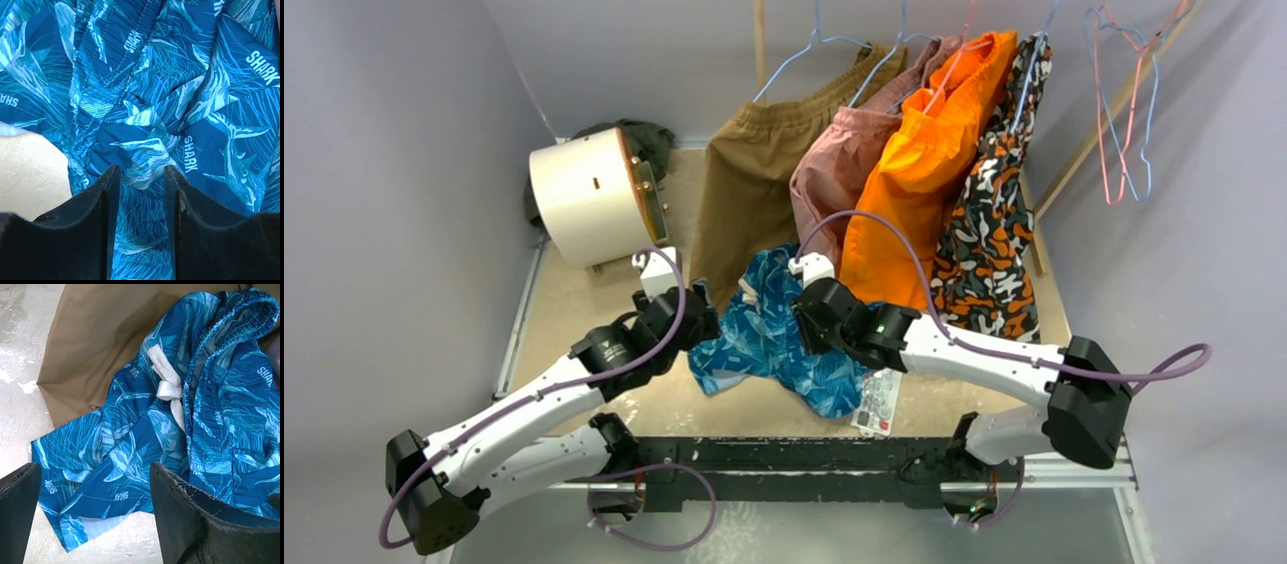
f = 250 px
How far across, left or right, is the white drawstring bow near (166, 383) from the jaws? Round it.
Right: 6 centimetres.
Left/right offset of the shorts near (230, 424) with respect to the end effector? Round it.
Right: 14 centimetres.
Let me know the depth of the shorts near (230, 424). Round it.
26 centimetres.
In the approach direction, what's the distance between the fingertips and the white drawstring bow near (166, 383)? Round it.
11 centimetres.
